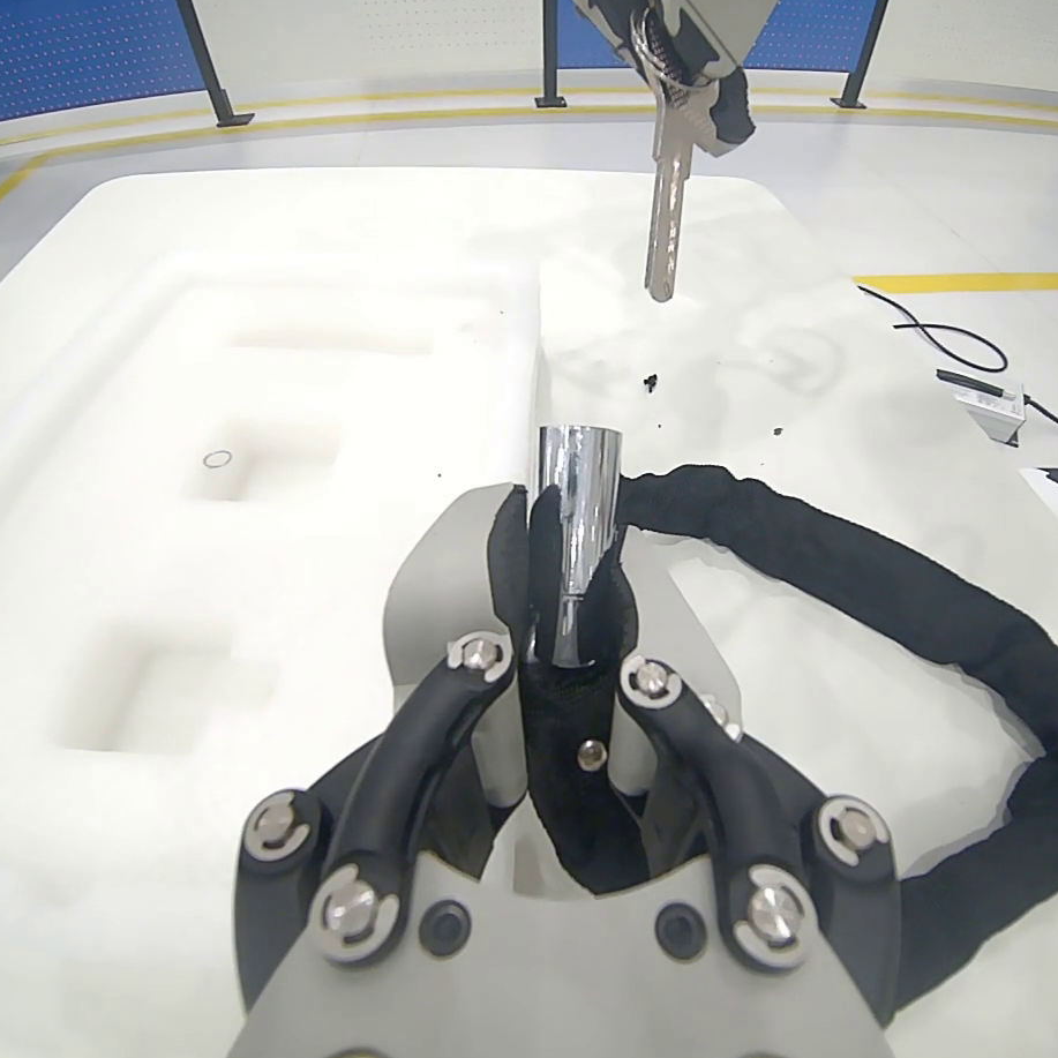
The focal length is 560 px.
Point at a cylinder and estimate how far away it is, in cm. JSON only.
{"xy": [577, 478], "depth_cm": 11.7}
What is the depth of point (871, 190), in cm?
208.4
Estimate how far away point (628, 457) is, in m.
0.274
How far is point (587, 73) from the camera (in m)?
2.564
